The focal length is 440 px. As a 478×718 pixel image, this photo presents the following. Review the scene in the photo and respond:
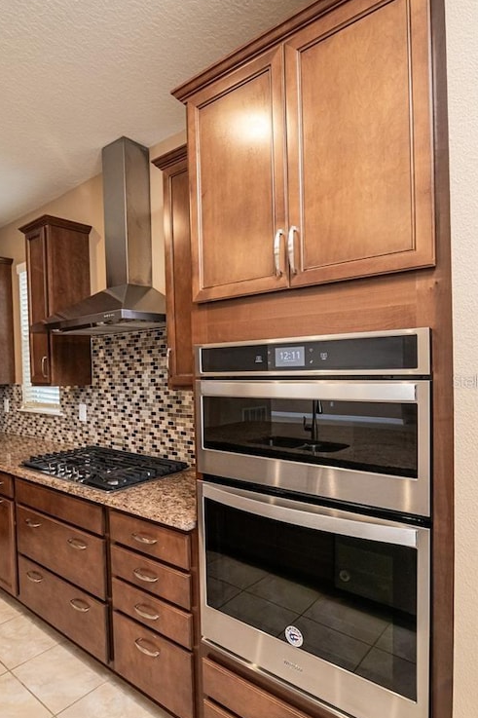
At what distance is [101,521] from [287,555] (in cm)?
98

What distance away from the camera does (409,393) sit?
1.14 meters

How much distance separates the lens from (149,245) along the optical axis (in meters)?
2.71

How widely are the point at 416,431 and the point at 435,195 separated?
1.90 feet

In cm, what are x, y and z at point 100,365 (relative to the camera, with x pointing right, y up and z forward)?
(-98, -5, 308)

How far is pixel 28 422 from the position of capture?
372 centimetres

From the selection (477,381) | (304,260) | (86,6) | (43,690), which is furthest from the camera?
(43,690)

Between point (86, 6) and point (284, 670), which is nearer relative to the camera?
point (284, 670)

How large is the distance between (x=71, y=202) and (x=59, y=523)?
229 centimetres

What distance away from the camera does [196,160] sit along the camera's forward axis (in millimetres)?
1622

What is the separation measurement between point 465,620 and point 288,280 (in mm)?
991

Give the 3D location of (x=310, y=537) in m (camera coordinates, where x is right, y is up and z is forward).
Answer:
(0.21, -0.54, 1.33)

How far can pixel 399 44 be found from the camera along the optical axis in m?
1.17

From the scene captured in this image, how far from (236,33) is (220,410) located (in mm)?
1522

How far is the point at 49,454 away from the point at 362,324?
2403mm

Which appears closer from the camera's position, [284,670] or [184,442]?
[284,670]

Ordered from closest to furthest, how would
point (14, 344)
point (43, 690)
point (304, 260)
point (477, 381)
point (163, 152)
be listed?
point (477, 381) → point (304, 260) → point (43, 690) → point (163, 152) → point (14, 344)

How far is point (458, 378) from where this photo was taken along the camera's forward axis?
42.2 inches

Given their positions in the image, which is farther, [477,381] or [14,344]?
[14,344]

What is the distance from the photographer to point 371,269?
1.21m

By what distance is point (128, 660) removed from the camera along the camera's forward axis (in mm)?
1880

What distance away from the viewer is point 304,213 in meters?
1.34

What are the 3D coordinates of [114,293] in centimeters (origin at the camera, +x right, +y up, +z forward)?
(-69, 36, 244)
